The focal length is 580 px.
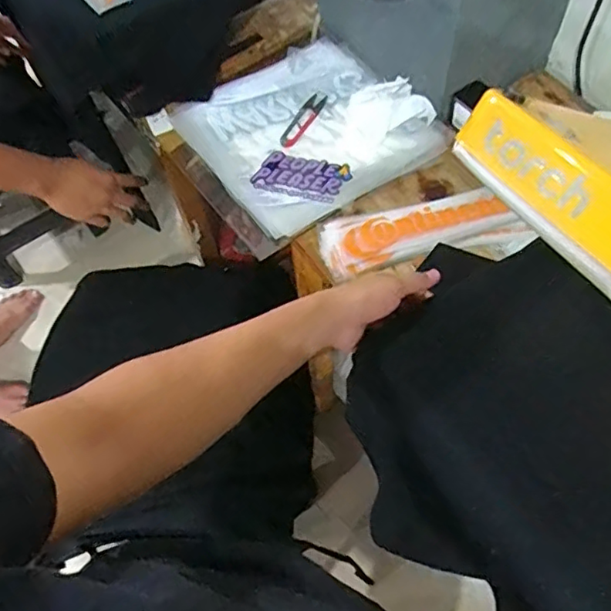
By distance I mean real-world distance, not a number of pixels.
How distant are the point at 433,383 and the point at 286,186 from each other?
0.337 metres

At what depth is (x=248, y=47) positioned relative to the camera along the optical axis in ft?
3.213

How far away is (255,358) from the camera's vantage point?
464 mm

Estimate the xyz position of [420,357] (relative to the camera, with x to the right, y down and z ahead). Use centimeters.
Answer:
(13.8, 6.3, 69.6)

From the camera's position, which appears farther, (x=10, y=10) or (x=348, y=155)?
(x=10, y=10)

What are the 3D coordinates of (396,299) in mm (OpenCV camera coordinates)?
(86, -5, 545)

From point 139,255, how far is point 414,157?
1.209 m

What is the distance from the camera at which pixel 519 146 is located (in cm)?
30.5

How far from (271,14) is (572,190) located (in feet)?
2.841

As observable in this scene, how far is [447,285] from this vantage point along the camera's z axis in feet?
2.230

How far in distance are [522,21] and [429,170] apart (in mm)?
242

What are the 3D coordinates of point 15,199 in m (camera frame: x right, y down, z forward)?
(-0.801, -0.293, 1.595)

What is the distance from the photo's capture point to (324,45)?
97.1 centimetres

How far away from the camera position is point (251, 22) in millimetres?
1004

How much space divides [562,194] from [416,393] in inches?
17.22

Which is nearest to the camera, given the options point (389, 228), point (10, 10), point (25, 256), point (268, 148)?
point (389, 228)

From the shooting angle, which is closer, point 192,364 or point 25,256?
point 192,364

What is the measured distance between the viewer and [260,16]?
3.303ft

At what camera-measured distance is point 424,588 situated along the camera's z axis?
1.236m

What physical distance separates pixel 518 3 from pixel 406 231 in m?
0.341

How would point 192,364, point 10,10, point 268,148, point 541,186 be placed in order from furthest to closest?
point 10,10, point 268,148, point 192,364, point 541,186

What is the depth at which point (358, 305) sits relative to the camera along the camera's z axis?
0.524 meters

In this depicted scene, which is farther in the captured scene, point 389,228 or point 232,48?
point 232,48
